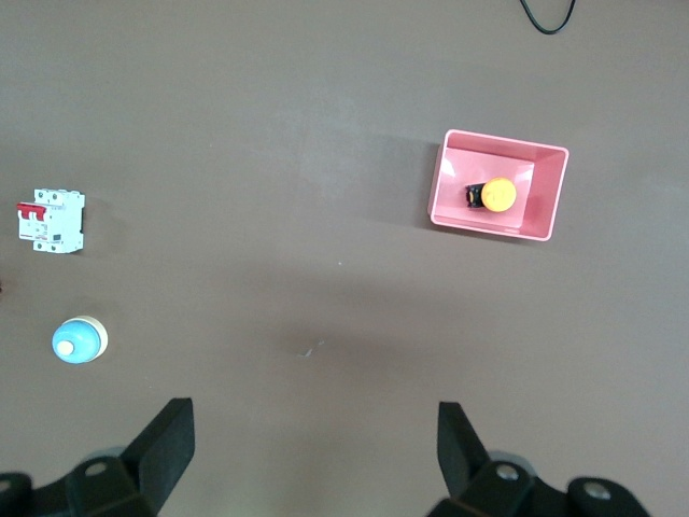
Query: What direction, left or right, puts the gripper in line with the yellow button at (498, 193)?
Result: Right
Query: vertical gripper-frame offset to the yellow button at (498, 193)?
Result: 9.9 centimeters up
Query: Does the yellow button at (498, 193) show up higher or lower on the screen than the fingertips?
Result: Higher
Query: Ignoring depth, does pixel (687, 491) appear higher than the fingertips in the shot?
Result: No
